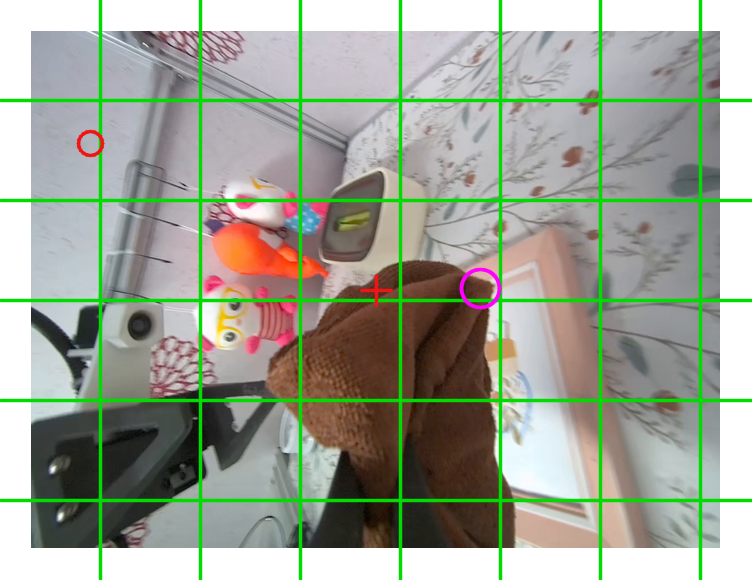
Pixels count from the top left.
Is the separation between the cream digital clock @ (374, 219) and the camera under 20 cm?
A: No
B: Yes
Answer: A
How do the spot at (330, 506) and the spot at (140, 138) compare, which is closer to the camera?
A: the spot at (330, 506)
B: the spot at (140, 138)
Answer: A
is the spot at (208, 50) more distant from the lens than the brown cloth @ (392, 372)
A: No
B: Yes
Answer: B
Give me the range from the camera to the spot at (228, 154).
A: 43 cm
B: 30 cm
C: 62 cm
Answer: C
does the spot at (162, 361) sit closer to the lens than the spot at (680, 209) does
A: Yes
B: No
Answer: B
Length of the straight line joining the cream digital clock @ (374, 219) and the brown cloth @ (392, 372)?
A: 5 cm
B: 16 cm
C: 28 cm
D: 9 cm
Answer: C
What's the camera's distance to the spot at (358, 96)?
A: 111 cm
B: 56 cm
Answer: B
